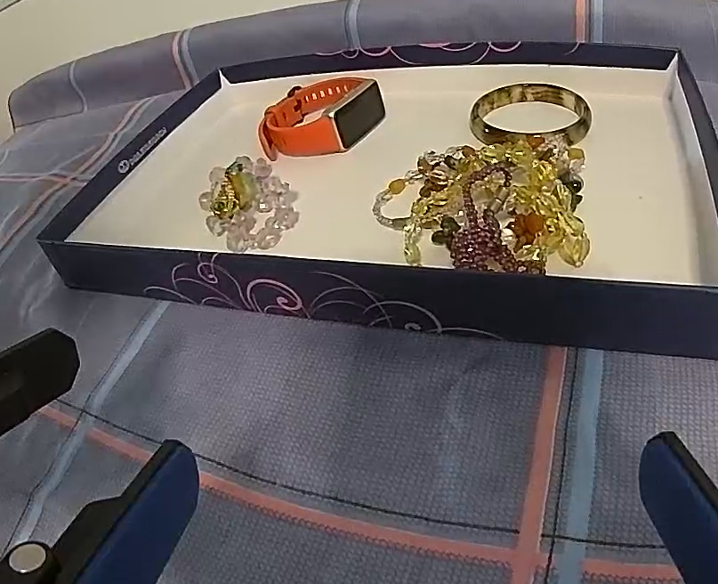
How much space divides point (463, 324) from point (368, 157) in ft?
0.420

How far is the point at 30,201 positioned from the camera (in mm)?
343

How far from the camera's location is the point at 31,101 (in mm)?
541

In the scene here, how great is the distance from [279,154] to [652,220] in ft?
0.636

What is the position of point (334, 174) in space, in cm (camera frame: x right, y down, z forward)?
(-1.2, -5.7, 26.5)

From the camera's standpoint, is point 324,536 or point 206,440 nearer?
point 324,536

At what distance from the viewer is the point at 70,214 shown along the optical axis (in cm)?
25.8

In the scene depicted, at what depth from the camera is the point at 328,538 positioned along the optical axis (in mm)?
138

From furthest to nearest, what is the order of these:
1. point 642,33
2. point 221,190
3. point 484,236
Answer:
point 642,33
point 221,190
point 484,236

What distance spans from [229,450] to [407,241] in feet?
0.344

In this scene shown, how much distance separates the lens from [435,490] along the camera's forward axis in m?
0.142

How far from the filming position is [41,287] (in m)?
0.266

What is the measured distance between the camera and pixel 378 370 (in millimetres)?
176

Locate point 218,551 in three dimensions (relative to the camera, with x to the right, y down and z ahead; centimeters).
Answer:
(-4.2, 7.4, 14.2)

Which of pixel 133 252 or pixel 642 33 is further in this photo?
pixel 642 33

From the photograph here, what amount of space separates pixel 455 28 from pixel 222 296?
25.4 centimetres

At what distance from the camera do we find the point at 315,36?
1.263ft

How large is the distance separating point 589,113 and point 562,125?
0.016 meters

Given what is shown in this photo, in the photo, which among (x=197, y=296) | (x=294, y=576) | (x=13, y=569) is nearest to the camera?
(x=13, y=569)

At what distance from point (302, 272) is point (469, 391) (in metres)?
0.066

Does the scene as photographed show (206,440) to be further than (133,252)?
No

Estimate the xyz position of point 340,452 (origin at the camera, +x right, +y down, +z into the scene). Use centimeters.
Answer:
(-0.6, 4.8, 15.8)

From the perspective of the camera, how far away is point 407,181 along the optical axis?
0.244 meters
